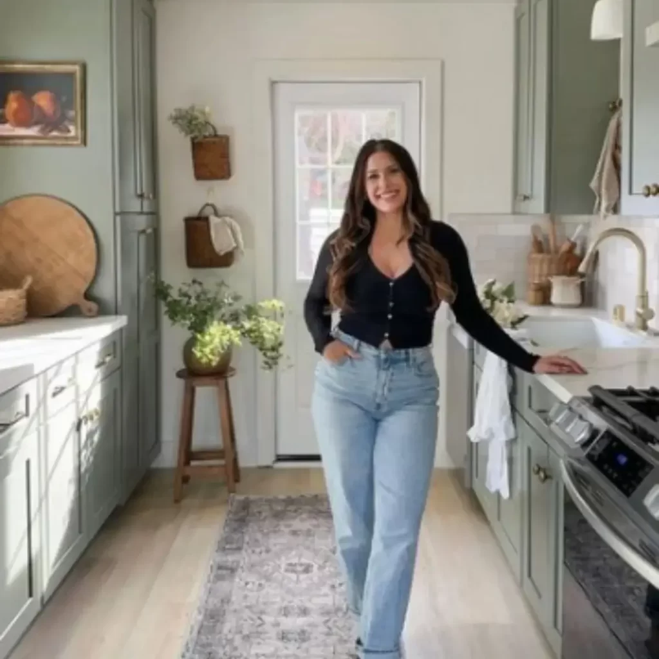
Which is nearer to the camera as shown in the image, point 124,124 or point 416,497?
point 416,497

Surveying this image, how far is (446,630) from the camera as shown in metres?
3.12

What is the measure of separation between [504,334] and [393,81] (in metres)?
2.39

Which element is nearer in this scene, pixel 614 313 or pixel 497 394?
pixel 497 394

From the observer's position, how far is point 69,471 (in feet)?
10.9

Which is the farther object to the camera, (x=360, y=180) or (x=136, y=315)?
(x=136, y=315)

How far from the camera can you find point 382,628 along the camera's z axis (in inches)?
104

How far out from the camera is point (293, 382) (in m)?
5.02

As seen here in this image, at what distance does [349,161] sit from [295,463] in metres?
1.52

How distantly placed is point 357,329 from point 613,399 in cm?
77

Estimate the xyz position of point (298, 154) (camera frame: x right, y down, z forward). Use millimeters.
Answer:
(-152, -855, 4906)

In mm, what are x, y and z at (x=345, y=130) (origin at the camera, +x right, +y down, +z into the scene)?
(80, -968, 4887)

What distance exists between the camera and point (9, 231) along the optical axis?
390 cm

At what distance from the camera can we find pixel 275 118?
4875 mm

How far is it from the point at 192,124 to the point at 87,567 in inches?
82.2

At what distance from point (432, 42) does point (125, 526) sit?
263cm

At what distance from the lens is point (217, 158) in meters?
4.71

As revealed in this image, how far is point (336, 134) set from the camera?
4883mm

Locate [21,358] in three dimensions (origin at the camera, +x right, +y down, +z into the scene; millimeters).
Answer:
(-900, 86, 2941)

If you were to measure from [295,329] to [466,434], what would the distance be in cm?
110

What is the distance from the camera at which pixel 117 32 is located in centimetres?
392

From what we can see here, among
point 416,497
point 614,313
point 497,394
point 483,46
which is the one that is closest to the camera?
point 416,497

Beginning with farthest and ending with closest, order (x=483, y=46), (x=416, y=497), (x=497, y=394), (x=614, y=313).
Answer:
(x=483, y=46) > (x=614, y=313) > (x=497, y=394) > (x=416, y=497)
